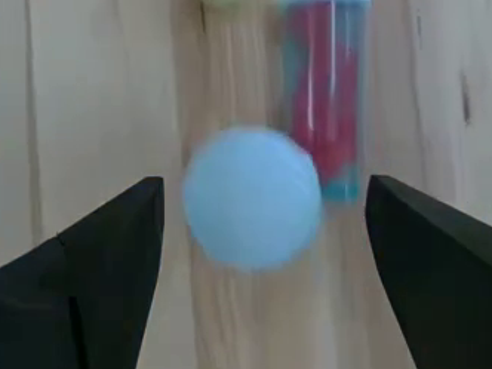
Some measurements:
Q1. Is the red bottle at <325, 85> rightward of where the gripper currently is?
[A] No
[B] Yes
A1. [B]

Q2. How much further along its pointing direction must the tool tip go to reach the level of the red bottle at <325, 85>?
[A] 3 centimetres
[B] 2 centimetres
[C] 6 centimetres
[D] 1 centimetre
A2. [A]

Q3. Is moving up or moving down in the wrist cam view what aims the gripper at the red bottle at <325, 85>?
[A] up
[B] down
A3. [A]

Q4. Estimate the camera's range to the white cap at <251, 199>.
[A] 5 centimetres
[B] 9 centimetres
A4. [B]

